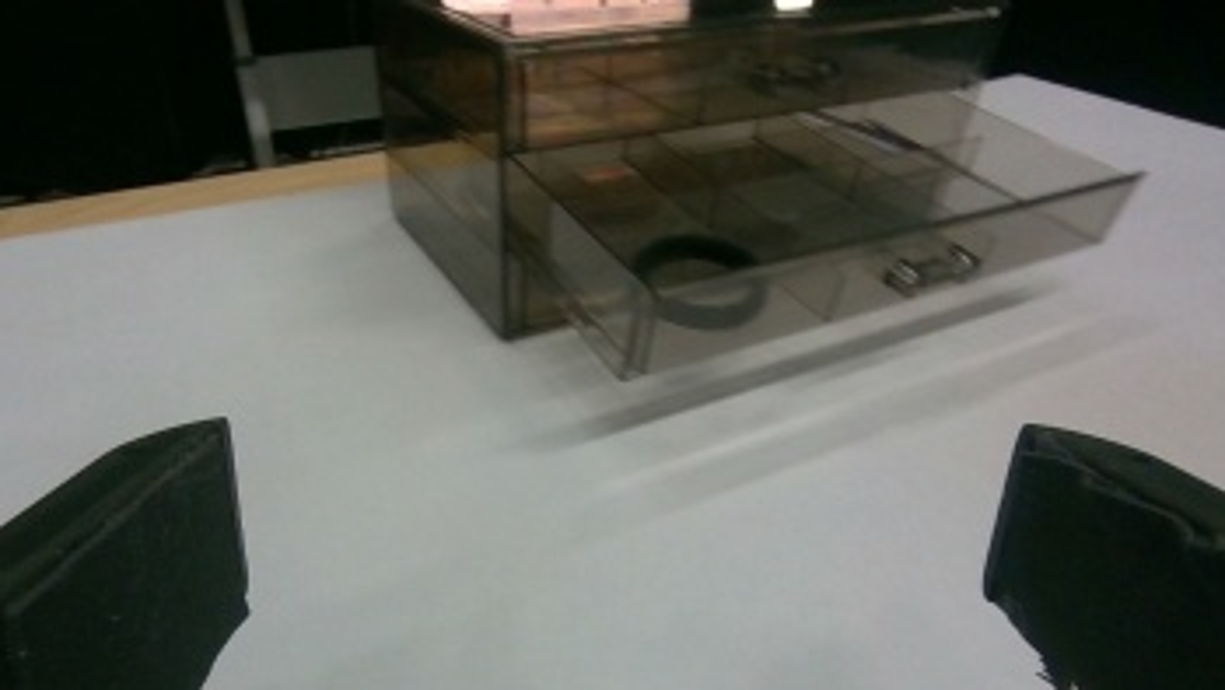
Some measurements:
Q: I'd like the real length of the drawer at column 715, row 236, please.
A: 23.1 cm
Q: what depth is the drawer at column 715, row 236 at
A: 29.1 cm
